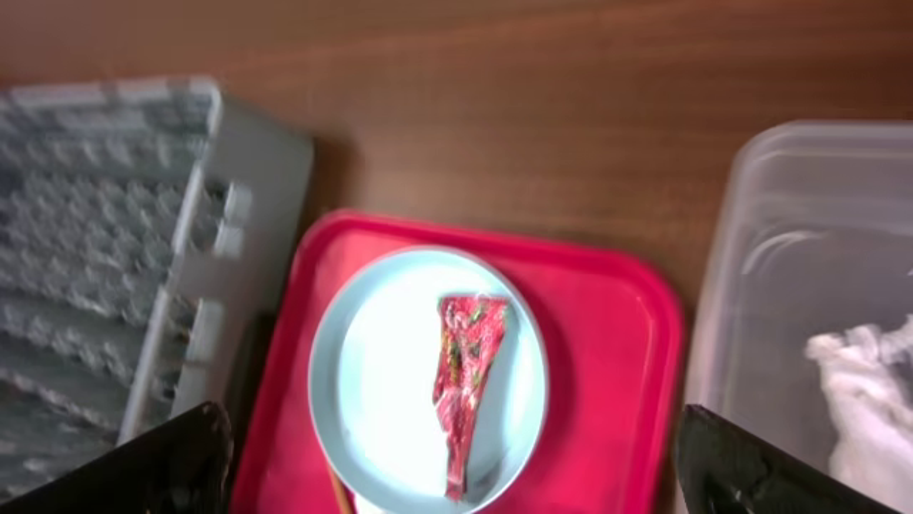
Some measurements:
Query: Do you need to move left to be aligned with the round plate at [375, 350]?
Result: Yes
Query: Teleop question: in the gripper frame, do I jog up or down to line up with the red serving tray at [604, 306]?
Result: down
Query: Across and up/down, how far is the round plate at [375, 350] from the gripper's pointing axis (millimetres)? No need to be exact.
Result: 60 to the left, 143 down
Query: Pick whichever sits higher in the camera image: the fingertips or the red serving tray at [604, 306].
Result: The red serving tray at [604, 306]
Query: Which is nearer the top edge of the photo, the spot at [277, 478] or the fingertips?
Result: The fingertips
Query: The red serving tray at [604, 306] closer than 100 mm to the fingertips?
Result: No
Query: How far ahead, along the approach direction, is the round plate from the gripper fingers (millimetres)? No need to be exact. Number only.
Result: 221
